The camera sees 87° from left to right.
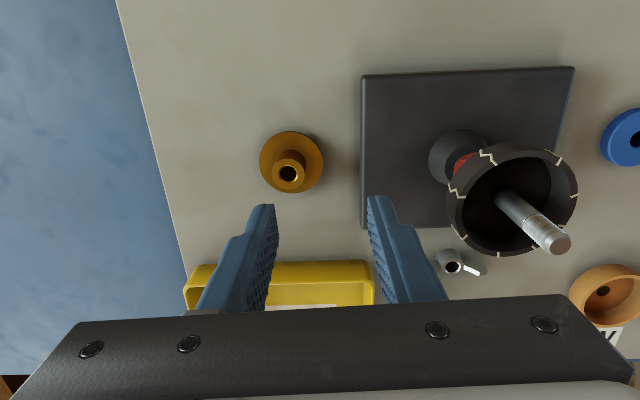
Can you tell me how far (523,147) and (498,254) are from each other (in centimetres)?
5.5

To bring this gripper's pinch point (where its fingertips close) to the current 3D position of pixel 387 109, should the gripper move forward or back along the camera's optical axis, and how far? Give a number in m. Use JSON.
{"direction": "forward", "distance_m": 0.051}

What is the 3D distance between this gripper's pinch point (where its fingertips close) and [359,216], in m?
0.10

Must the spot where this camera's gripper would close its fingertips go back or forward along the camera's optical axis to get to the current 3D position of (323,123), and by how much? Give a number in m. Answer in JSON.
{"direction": "forward", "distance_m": 0.073}

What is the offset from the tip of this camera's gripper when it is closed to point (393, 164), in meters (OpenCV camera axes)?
(0.049, -0.033, 0.067)

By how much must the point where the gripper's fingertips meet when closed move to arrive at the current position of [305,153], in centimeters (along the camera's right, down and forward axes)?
(-1.1, -4.2, 7.6)

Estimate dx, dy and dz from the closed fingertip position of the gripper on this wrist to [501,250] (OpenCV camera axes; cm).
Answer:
(9.1, 1.7, 0.8)

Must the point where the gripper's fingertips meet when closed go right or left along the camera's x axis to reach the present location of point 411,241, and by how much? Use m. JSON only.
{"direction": "right", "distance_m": 0.031}

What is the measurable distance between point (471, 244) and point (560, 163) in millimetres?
53

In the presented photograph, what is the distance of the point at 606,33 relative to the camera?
8.32 inches

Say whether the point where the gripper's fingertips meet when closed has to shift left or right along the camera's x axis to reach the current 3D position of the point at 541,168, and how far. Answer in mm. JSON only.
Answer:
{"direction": "right", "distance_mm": 108}

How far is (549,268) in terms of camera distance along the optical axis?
0.29 m

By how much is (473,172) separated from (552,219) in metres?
0.05

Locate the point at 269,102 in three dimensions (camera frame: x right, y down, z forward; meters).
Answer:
(-0.035, -0.067, 0.231)

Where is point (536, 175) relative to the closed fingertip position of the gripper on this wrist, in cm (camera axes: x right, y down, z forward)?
(10.6, -2.1, 0.4)

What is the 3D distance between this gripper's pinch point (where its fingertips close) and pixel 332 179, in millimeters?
95

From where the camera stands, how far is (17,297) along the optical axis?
12.68 inches

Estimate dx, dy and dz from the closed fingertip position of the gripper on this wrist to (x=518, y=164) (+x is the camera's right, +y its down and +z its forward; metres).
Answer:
(0.096, -0.026, 0.002)

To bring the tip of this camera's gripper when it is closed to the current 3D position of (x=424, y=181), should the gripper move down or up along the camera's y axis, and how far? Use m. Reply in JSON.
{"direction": "up", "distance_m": 0.022}

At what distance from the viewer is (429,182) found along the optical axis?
23.5cm
